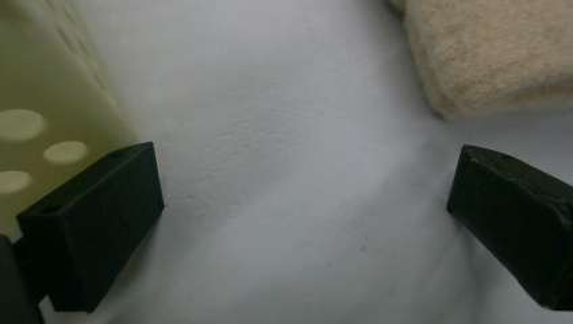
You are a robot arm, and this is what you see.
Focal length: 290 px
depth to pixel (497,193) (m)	0.07
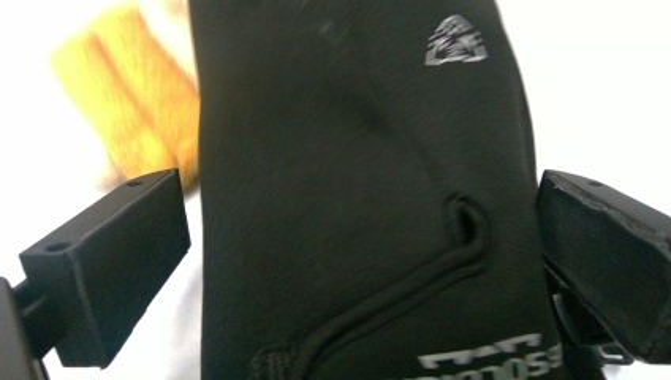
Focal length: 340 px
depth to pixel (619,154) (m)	0.12
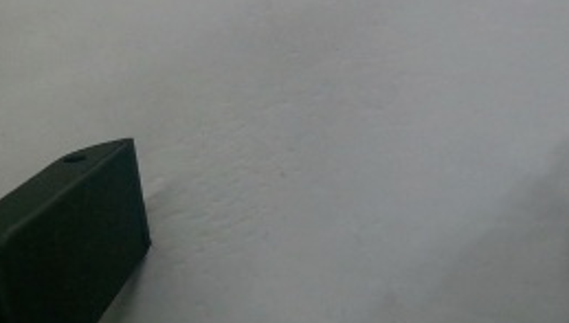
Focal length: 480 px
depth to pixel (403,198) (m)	0.10
